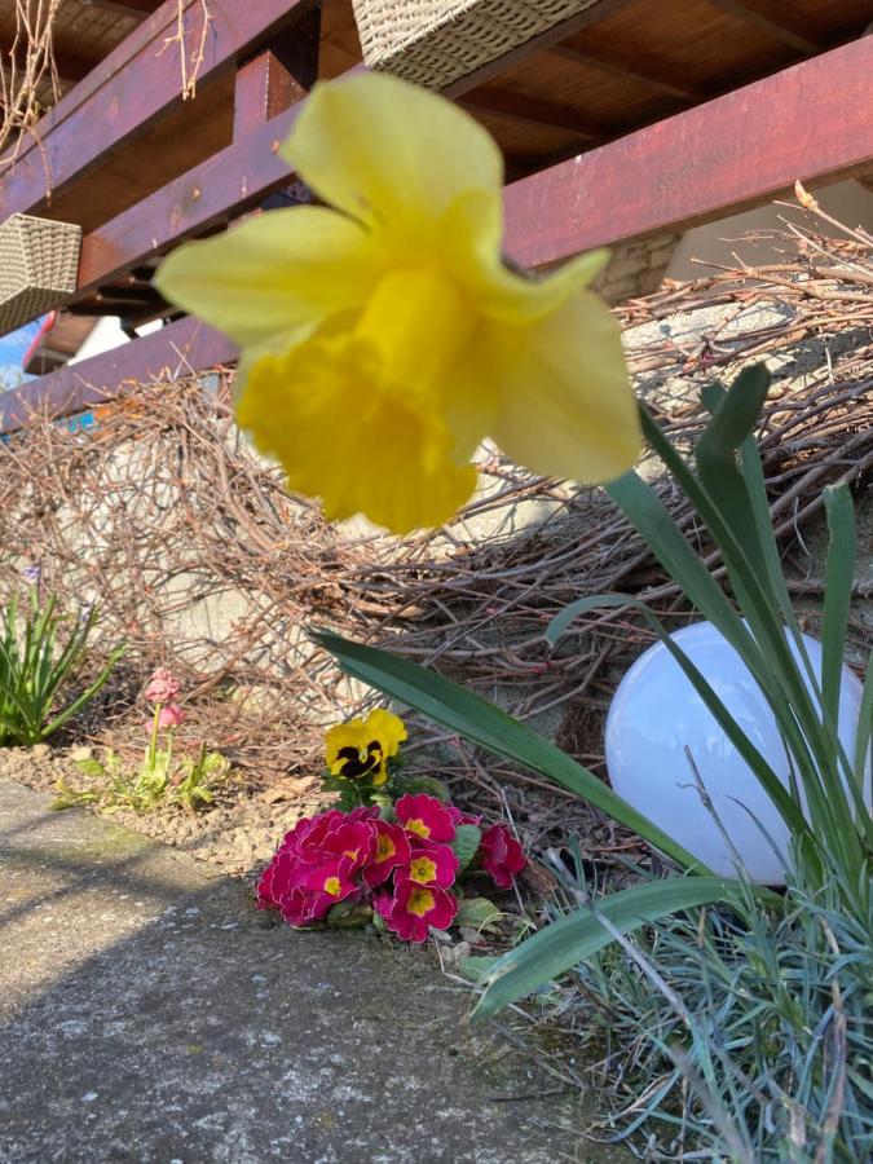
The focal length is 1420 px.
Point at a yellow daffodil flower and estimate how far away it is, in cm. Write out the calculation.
Pixel: (405, 318)
Edge pixels: (281, 151), (587, 481)
Size in the image = sqrt((587 - 281)^2 + (481 - 151)^2) = 450 px
Physical size: about 7.5 cm
Distance from the camera = focal length * physical size / size in the image = 1420 * 7.5 / 450 = 23.7 cm
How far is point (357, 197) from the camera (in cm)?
23.8
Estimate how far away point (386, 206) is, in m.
0.237
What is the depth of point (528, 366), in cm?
23.7
